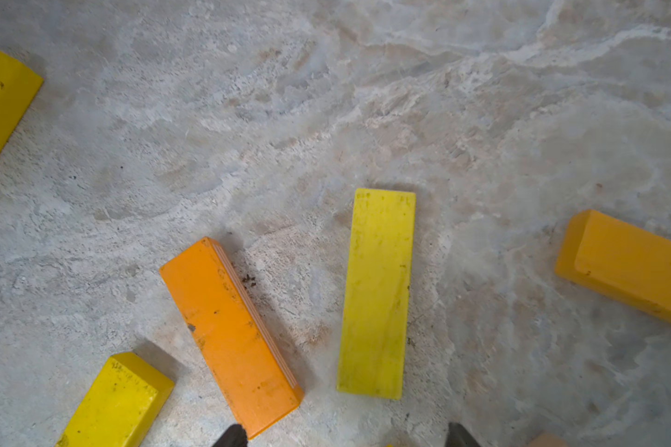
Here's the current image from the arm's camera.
How far from the camera would you say the straddled yellow block @ [380, 251] is?
149 mm
Would you mind estimating how wide the straddled yellow block @ [380, 251] is?
29 mm
